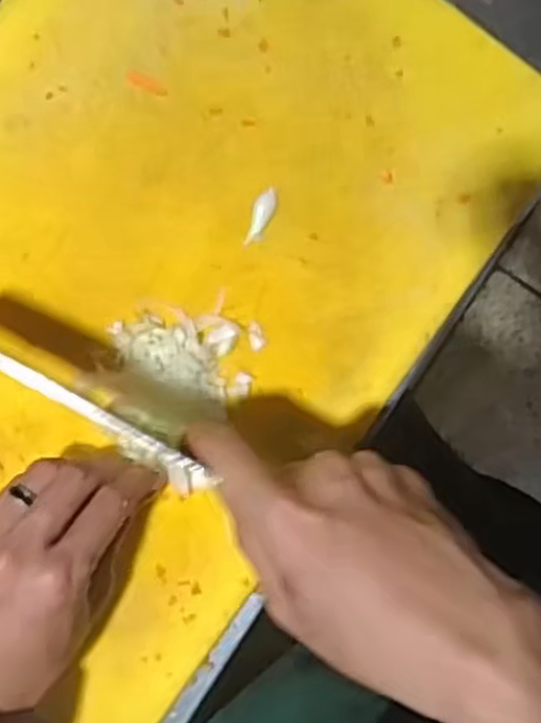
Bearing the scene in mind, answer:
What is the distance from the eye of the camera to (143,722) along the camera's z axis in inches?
18.83

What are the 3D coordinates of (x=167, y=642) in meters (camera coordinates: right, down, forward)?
(-0.056, 0.150, 0.476)

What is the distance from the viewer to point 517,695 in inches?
11.99

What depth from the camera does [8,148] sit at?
0.440 metres

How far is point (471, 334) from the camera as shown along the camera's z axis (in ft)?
4.227

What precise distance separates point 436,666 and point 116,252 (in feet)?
0.850

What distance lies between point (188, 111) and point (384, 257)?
0.135 m

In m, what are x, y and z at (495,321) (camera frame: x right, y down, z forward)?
(0.348, -0.064, 1.288)

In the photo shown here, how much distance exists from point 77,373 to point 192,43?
0.189 meters

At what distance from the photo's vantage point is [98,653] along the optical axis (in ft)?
1.549

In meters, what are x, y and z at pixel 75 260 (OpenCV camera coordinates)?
(-0.105, -0.055, 0.448)

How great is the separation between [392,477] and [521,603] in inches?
2.67

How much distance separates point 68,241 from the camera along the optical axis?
0.447 metres

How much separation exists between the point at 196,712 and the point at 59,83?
353 millimetres

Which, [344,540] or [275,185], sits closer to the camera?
[344,540]

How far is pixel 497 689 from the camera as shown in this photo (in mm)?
306

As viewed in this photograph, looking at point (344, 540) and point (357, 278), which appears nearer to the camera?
point (344, 540)

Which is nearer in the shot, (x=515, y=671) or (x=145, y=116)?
(x=515, y=671)

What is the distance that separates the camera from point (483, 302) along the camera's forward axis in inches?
50.63

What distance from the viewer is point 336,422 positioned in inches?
18.40
